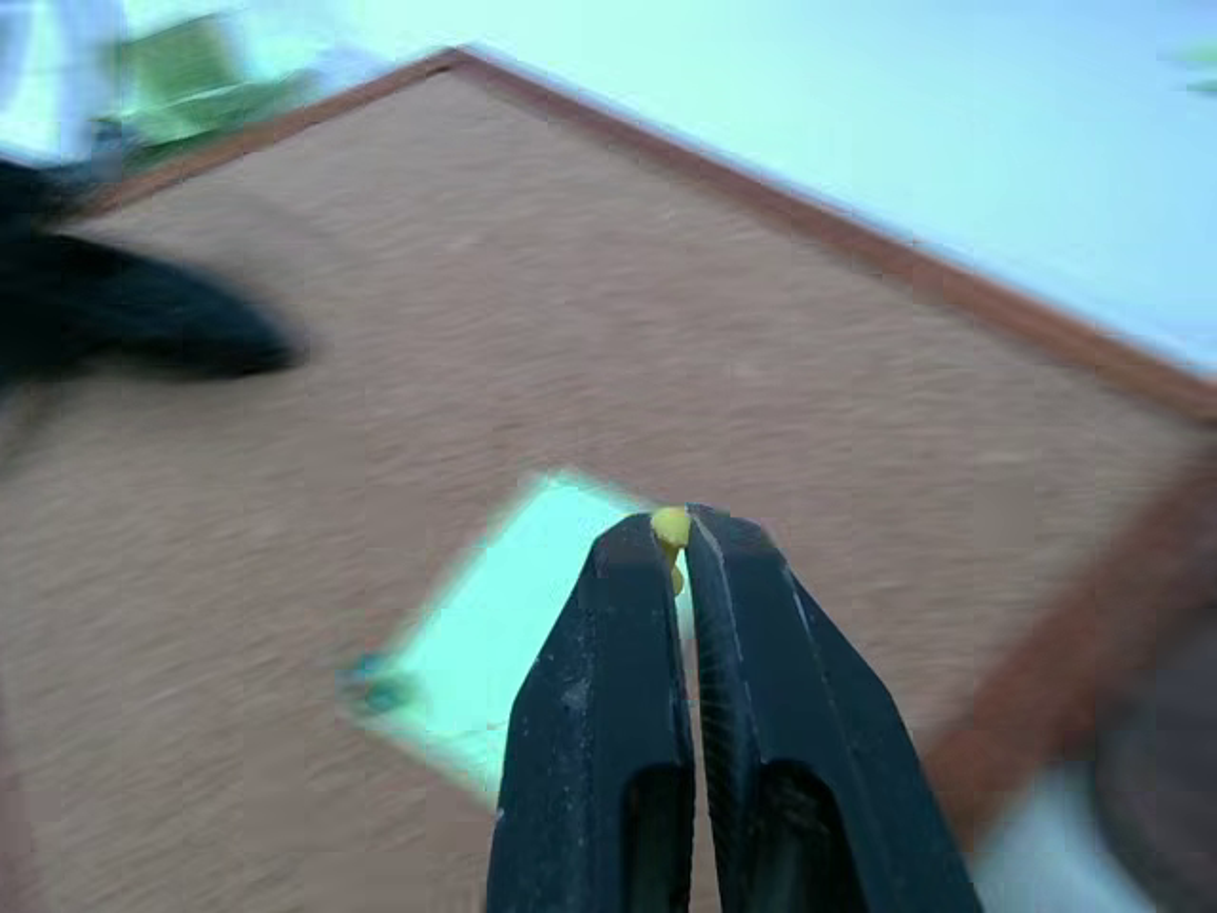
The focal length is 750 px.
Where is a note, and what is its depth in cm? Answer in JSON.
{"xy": [497, 640], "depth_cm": 16.3}
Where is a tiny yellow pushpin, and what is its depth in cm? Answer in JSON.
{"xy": [672, 525], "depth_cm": 9.6}
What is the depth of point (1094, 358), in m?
0.199
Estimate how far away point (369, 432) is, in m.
0.207
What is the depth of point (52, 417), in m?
0.225
